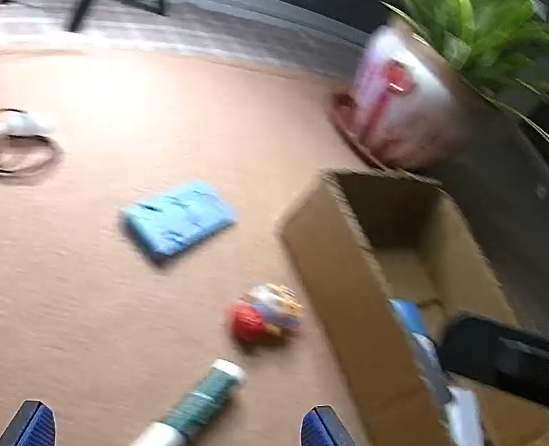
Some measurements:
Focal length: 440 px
Camera distance of the light blue flat pack located at (178, 217) in inches? Tell me briefly.
About 10.9 inches.

Work out how far the green tube located at (189, 412) is from the small colourful toy located at (265, 311). [inches] Tell me briefly.
About 3.2 inches, straight-line.

Tell me the distance between the camera and the potted plant located at (411, 90). [inches] Tell me briefly.
16.3 inches from the camera.

Give the 3D distance separating the spot at pixel (139, 65) and the light blue flat pack located at (178, 217). [inches] Tell me briefly.
7.5 inches or so.

The green tube located at (189, 412) — depth in inches? Tell me briefly.
Maybe 7.6 inches.

Please report the distance between the lens and the open cardboard box located at (344, 261). [inches] Answer in a sentence.
I'd say 10.9 inches.

So how far away from us is the small colourful toy located at (265, 311) in this picture in inches? Tell me briefly.
10.1 inches from the camera.

Estimate depth: the spot at pixel (382, 333). [inches] Answer in a sentence.
It's 10.0 inches away.

